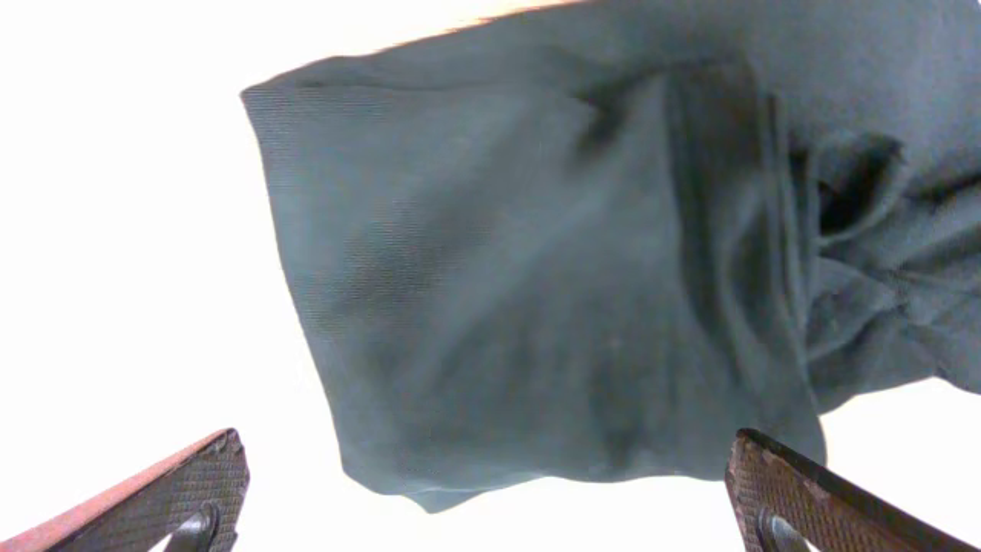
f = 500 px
> Question for the scene: gripper goes 6 inches ahead in its facing direction — is the fabric seen at 624,200 still beyond it? (Y/N)
N.
> Relative to my fingertips, how far to the side is the fabric seen at 624,200 (inches)? A rough figure will do.
2 inches to the right.
